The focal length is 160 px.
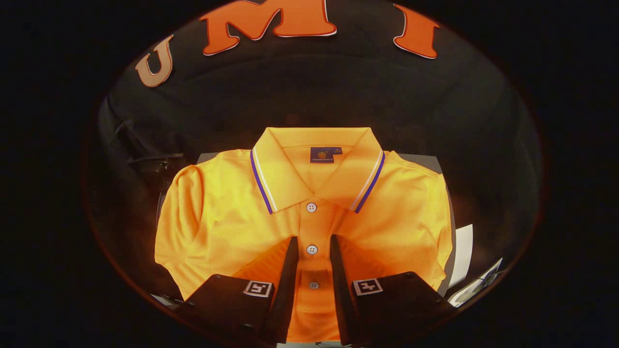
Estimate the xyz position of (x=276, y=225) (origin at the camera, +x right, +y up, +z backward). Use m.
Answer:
(-0.039, -0.056, -0.159)

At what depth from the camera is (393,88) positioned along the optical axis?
0.424 metres

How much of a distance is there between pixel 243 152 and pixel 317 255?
0.193 metres

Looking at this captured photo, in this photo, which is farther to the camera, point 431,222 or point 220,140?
point 220,140

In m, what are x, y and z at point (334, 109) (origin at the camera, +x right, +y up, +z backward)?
(0.083, 0.311, -0.548)

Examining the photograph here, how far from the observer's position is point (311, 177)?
0.623 ft

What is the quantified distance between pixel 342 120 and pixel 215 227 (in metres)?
0.613

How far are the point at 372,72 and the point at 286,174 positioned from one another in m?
0.497

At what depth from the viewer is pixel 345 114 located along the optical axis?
57.2 centimetres

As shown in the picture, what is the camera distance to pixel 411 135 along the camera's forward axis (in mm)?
656

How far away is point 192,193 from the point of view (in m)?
0.172

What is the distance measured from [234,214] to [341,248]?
0.416ft

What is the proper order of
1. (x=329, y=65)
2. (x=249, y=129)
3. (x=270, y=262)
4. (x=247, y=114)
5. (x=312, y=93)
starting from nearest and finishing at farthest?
(x=270, y=262), (x=329, y=65), (x=312, y=93), (x=247, y=114), (x=249, y=129)

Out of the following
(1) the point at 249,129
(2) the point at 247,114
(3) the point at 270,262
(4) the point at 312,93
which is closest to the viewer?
(3) the point at 270,262

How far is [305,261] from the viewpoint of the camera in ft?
0.434

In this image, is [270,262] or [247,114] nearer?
[270,262]

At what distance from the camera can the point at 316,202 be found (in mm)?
168

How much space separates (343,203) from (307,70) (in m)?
0.479

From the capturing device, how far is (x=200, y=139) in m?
0.656

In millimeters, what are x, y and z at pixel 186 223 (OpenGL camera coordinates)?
(-158, -62, -144)

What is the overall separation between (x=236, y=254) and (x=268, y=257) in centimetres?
5.8

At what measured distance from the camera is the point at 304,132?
21.1cm
